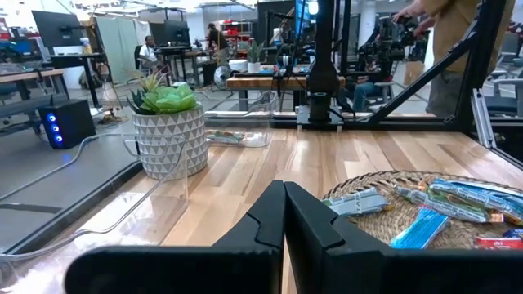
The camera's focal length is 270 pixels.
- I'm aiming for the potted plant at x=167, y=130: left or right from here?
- Left, that's it.
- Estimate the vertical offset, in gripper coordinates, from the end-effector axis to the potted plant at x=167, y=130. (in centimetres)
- It's 7.2 cm down in the gripper's frame.
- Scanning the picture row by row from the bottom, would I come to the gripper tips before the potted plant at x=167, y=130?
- Yes.
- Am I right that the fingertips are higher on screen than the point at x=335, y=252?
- Yes.
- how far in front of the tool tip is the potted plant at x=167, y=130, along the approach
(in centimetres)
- Around 35.3 cm forward.
